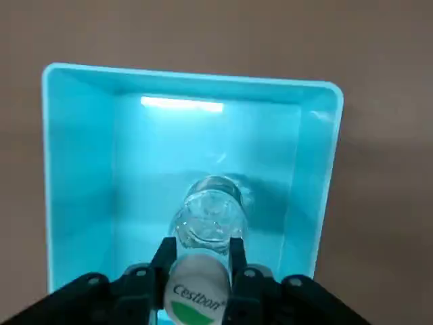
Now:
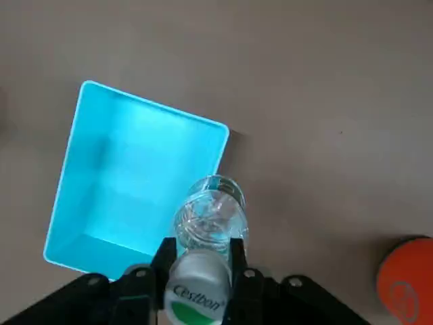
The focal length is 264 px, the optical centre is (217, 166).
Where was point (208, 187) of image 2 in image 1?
moved
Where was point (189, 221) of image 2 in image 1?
moved
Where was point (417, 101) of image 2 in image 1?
out of view
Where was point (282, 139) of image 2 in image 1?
[415, 97]
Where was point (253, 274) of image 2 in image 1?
on the gripper
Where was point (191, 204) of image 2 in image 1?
moved
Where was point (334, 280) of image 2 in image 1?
out of view
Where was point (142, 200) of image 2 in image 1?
hidden
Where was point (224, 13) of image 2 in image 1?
out of view
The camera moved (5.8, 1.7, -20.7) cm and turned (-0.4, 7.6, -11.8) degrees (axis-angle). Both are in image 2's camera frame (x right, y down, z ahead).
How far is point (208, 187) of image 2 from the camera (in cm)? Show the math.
Match in image 1: it moved, so can't triangulate
Depth by eye ≈ 20.6 cm
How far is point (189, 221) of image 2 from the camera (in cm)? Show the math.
Match in image 1: it moved, so can't triangulate
Depth by eye ≈ 17.1 cm
